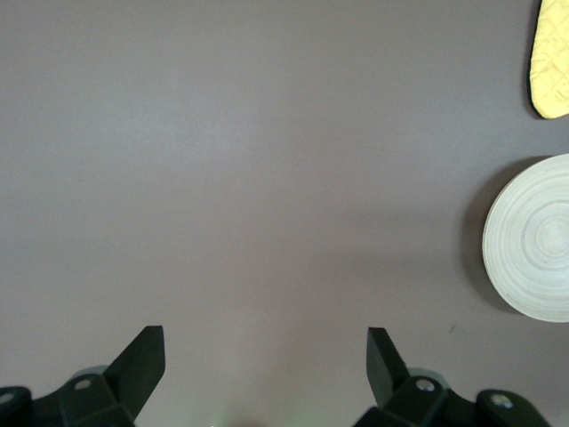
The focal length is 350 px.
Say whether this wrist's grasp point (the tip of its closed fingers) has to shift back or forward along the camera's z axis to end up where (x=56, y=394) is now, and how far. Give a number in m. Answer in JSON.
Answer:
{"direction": "back", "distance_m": 0.059}

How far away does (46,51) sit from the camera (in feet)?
1.95

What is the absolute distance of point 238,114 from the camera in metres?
0.61

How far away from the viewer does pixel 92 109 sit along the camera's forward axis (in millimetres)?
609

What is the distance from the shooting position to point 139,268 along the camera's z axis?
65.1 centimetres

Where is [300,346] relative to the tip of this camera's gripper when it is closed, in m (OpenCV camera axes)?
(0.037, 0.190, 0.507)

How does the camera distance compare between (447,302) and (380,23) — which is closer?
(380,23)

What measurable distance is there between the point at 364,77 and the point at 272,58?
162 mm

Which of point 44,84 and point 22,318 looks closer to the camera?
point 44,84

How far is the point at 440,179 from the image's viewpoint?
0.62m

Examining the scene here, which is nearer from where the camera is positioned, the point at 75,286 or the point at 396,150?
the point at 396,150

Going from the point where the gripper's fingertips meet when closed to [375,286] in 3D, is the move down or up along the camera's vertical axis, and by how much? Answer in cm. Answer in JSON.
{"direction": "down", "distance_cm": 7.0}

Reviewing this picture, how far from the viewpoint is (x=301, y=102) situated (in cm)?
60.4

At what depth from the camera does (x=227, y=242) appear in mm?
641

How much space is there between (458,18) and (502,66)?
11.4cm

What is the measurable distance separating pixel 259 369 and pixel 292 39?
0.62 m

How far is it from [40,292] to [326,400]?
0.60 m

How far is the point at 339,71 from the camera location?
59.6 centimetres

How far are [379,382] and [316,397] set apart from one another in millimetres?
628

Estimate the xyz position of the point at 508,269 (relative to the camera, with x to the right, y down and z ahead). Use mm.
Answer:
(400, 95, 619)

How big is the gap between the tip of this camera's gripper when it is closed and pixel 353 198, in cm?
49.1

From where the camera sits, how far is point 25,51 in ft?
1.95

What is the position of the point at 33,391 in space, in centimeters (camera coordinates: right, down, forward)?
(-51.2, 35.2, 69.0)

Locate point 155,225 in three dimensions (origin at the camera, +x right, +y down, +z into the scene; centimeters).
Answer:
(-24.5, 1.5, 63.8)

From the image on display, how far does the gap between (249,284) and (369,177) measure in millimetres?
298
